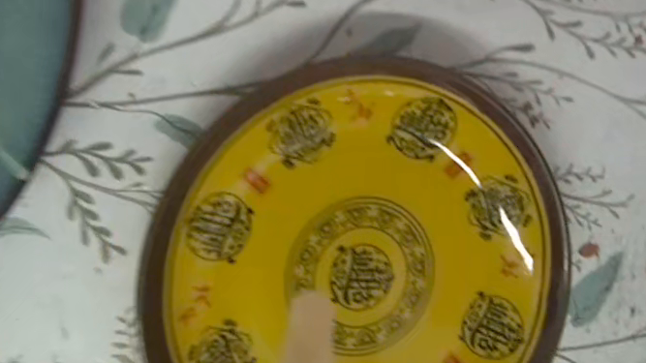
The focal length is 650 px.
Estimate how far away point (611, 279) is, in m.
0.264
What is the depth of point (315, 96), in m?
0.216
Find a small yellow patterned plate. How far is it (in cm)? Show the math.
Location: (431, 189)
Opposite edges: (144, 251), (565, 310)
Apparent size = sqrt((565 - 144)^2 + (310 - 251)^2) = 425 px
Real size ≈ 15.6 cm
Distance from the camera = focal length * real size / apparent size = 650 * 15.6 / 425 = 23.9 cm
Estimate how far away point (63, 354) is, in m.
0.223
